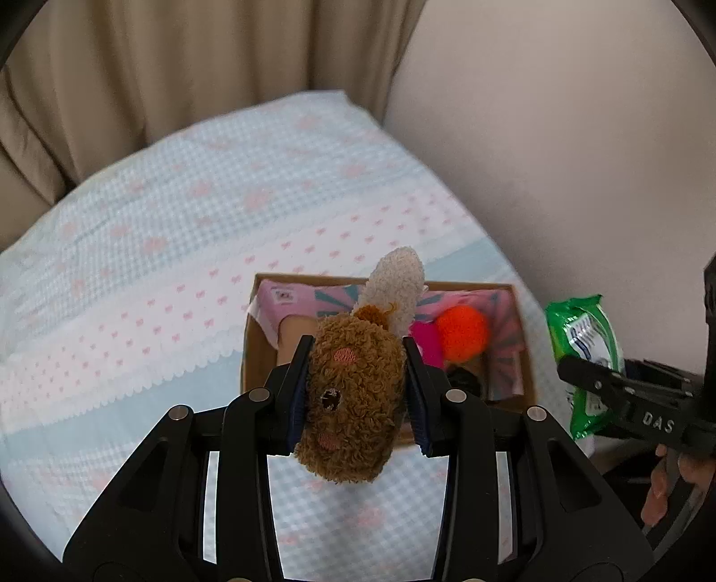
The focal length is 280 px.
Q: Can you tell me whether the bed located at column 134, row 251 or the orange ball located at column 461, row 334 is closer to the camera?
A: the orange ball
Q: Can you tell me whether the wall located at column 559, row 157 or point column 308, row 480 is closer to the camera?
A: point column 308, row 480
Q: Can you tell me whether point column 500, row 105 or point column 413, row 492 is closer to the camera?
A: point column 413, row 492
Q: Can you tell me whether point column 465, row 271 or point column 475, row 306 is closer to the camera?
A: point column 475, row 306
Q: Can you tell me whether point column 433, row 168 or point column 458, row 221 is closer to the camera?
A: point column 458, row 221
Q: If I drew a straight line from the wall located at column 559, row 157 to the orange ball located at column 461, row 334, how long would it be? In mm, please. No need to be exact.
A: roughly 379 millimeters
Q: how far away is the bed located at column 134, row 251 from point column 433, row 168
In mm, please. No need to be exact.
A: roughly 731 millimeters
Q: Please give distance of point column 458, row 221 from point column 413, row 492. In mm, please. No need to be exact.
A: roughly 441 millimeters
